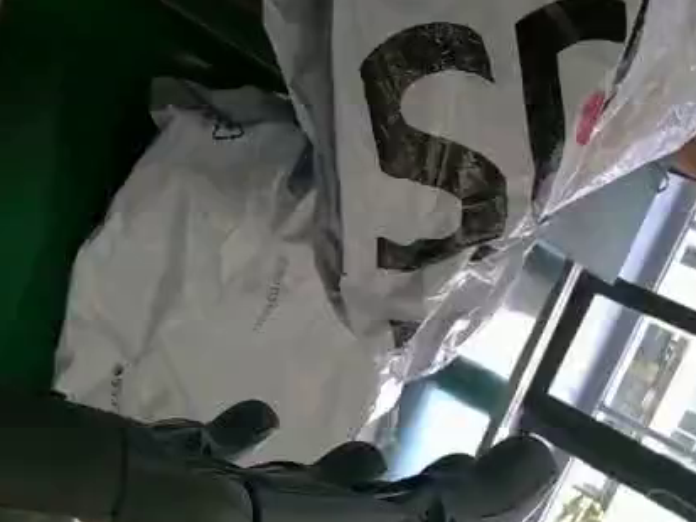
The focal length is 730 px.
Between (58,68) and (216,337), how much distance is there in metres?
0.147

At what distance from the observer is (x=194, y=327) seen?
36.6 cm

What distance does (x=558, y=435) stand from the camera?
298.2 centimetres

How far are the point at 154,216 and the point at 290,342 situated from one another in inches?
4.11

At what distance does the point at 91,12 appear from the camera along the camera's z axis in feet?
0.990

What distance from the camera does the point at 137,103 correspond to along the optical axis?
1.099 feet

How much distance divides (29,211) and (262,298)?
116mm

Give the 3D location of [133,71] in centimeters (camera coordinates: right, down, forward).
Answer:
(-9.5, -8.5, 32.7)

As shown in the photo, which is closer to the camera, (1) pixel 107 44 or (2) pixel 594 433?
(1) pixel 107 44

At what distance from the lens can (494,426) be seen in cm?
95.0

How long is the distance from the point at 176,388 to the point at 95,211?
0.332 feet

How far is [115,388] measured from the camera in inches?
14.35

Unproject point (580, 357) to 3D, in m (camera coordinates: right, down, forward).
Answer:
(0.982, 0.409, 3.054)

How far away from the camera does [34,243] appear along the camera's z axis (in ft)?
1.065

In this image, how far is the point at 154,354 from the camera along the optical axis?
36.7 centimetres

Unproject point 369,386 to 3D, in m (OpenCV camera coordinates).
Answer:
(0.013, 0.074, 0.431)

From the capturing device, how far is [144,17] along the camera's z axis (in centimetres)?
31.9

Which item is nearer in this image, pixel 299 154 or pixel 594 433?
pixel 299 154

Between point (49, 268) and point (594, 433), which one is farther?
point (594, 433)

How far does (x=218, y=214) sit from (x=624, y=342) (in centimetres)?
292.0

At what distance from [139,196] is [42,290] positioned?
2.49 inches
